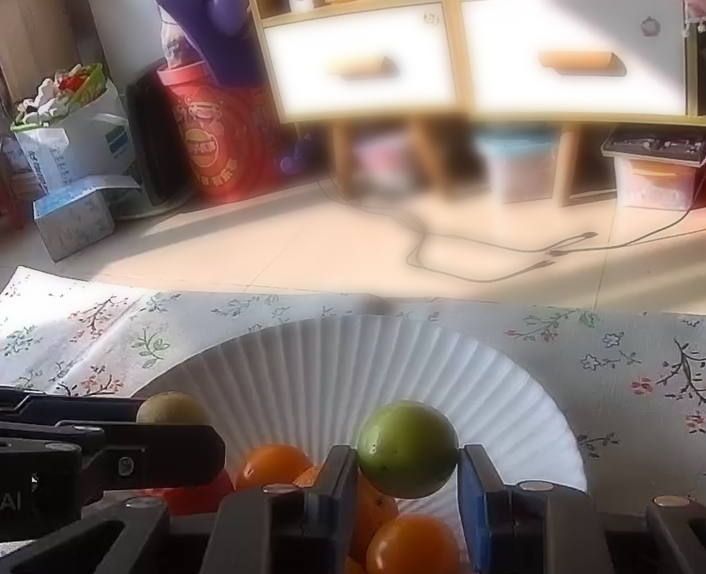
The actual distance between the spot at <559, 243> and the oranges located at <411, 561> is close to 88 centimeters.
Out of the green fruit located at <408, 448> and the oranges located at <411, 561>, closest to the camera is the green fruit.
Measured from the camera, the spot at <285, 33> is 107 centimeters away.
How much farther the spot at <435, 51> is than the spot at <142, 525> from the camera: 90 centimeters.
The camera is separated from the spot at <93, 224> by 142 centimeters.
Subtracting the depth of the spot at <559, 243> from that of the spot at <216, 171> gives 39 centimeters.
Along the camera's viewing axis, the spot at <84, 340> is 41 centimeters out.
